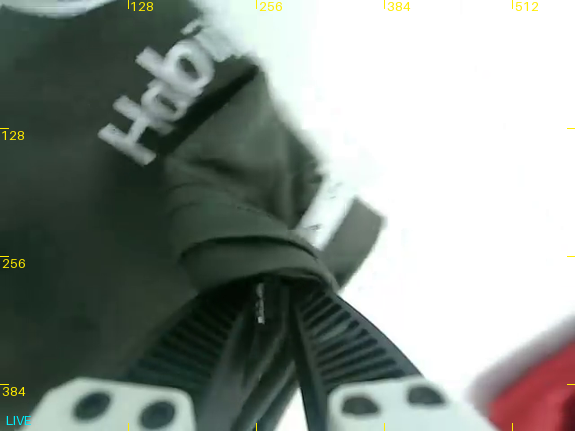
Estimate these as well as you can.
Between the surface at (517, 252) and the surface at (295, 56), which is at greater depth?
The surface at (517, 252) sits farther back.

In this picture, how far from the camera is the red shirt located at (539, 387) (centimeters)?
It's roughly 16.9 cm from the lens.

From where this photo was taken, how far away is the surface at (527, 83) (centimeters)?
It's about 15.4 cm away.

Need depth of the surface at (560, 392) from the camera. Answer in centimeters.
Roughly 16.5 cm.

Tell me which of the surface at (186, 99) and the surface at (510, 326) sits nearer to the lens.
The nearer one is the surface at (186, 99).

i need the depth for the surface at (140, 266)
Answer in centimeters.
Approximately 14.5 cm.

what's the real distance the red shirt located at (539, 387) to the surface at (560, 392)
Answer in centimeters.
Best guess: 0.8 cm.

